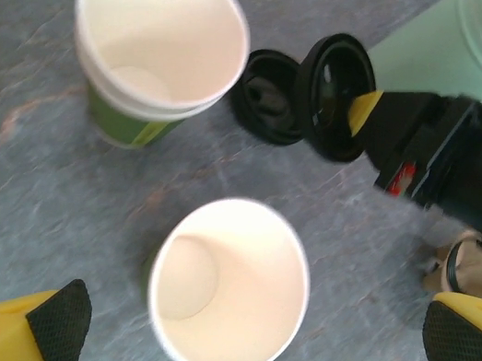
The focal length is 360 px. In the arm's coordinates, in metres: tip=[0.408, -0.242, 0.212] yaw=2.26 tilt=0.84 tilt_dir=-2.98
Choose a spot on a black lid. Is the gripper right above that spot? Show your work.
Black lid: at (335, 94)
Going straight down, the gripper lands at: (161, 290)
Offset right in the picture ≈ 0.129 m
Offset up in the picture ≈ 0.136 m
Picture right, in the arm's axes = (cos(yaw), sin(yaw)) = (cos(2.26), sin(2.26)) = (-0.636, 0.772)
Picture up, in the arm's axes = (-sin(yaw), cos(yaw)) = (-0.772, -0.636)
Move = offset right × picture right + offset up × picture up = 0.129 × (-0.636, 0.772) + 0.136 × (-0.772, -0.636) = (-0.187, 0.013) m
Goal = tip + move = (0.408, -0.242) + (-0.187, 0.013) = (0.221, -0.229) m
Distance to move = √((-0.187)² + 0.013²) = 0.187 m
Lined up (within 0.02 m)? 0.187 ≥ 0.02, so no
